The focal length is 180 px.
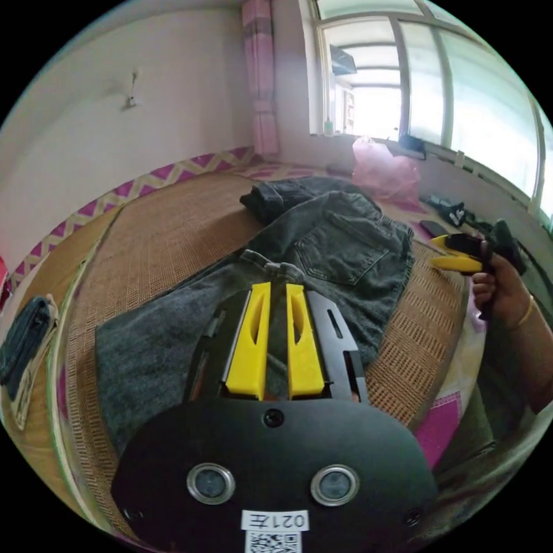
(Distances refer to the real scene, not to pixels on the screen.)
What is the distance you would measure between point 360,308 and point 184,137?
6.927ft

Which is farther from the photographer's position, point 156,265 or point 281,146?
point 281,146

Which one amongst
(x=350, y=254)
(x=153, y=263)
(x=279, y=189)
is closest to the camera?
(x=350, y=254)

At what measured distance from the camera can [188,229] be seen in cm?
56.9

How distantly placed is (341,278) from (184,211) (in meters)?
0.758

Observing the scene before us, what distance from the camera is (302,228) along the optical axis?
0.409 meters

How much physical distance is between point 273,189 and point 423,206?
855 mm

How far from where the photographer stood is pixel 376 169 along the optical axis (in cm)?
73.2

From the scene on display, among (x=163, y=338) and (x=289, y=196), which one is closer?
(x=163, y=338)

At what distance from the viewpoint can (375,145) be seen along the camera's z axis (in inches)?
26.98

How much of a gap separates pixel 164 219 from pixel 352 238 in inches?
29.96

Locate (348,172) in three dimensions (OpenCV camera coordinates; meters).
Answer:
(0.535, -0.779, 1.135)

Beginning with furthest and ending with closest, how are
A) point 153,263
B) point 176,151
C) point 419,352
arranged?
point 176,151, point 153,263, point 419,352

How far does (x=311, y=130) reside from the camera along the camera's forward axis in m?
1.248

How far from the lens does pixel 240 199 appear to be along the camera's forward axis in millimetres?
636

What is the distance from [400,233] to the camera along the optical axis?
0.402 metres

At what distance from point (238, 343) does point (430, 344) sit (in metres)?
0.314

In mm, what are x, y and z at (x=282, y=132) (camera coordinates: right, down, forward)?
(53, -1457, 1461)

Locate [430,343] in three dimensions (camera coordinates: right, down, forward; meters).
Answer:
(0.257, 0.108, 0.213)

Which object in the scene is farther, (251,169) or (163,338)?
(251,169)

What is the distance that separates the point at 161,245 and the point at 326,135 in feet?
4.937

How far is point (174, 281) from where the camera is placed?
0.363 m

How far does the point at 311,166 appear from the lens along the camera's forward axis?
4.718 ft
